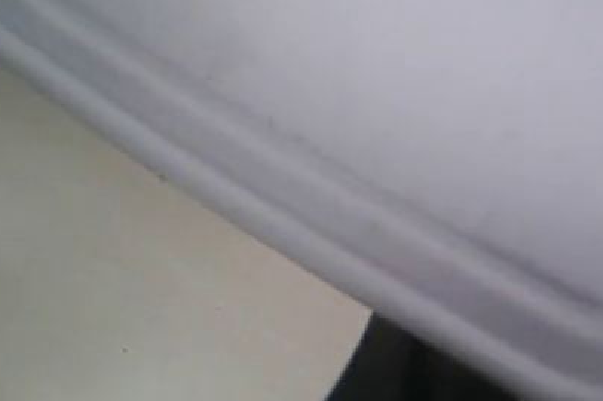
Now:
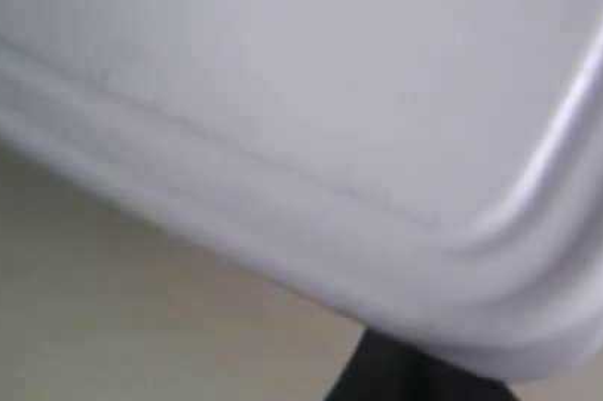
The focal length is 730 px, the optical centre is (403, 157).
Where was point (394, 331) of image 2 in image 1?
on the gripper
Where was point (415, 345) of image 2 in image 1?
on the gripper
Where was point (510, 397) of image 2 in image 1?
on the gripper
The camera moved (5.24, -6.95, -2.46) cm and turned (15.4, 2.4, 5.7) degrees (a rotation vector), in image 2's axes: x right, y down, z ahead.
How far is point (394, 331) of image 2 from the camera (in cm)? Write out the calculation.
Match in image 1: it moves with the camera, so can't triangulate
Depth ≈ 10.6 cm
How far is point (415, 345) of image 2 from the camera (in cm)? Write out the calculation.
Match in image 1: it moves with the camera, so can't triangulate
Depth ≈ 10.2 cm
